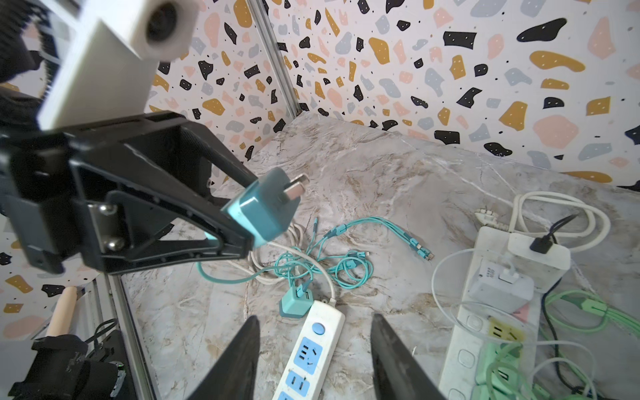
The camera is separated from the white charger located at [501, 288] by 255 mm.
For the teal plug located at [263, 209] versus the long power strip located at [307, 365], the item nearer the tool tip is the teal plug.
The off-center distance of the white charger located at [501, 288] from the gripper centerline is 210 mm to the right.
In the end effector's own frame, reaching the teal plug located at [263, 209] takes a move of 26 mm to the left, 34 mm up and 35 mm forward.
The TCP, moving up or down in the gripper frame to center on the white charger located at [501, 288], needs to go 111 mm down.
